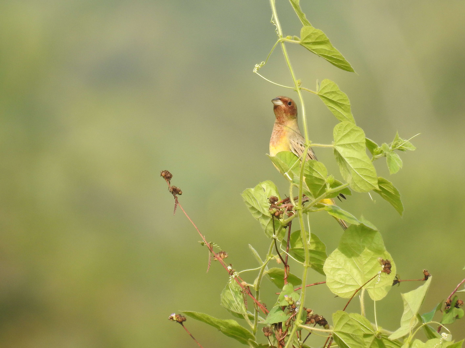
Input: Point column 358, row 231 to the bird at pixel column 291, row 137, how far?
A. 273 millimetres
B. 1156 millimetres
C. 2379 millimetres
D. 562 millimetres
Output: A. 273 millimetres
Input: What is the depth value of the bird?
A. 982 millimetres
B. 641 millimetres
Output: B. 641 millimetres
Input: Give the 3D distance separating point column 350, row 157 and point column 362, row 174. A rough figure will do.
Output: 12 millimetres
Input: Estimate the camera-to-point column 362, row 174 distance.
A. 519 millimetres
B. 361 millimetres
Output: B. 361 millimetres
